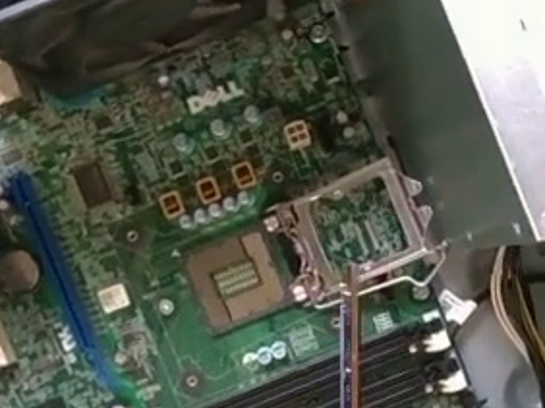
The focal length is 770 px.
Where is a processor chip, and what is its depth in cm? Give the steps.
Location: (236, 281)
Endpoints: (220, 241), (251, 320)
Size in the image = sqrt((251 - 220)**2 + (320 - 241)**2) = 85 px
Physical size ~ 4.0 cm
Depth = focal length * physical size / size in the image = 770 * 4.0 / 85 = 36.2 cm
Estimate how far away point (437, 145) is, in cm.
29.0
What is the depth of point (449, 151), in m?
0.279
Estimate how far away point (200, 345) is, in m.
0.368
